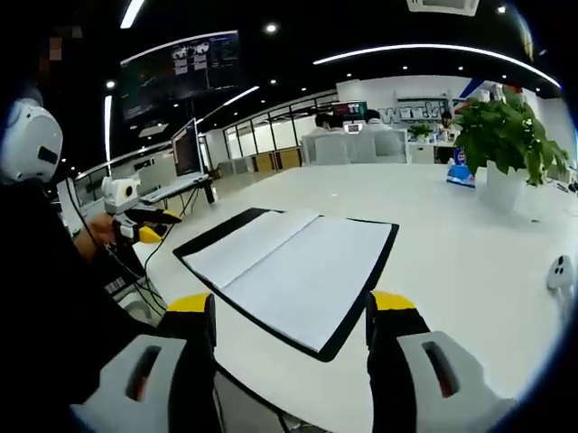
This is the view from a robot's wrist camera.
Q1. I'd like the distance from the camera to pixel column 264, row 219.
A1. 0.53 meters

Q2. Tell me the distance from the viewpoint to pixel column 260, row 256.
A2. 0.35 meters

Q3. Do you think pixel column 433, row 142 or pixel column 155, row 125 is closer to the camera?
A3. Pixel column 433, row 142

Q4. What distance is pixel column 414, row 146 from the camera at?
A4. 2.07 meters

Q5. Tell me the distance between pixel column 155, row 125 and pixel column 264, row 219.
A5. 5.61 meters

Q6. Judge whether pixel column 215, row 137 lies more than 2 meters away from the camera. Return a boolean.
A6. True

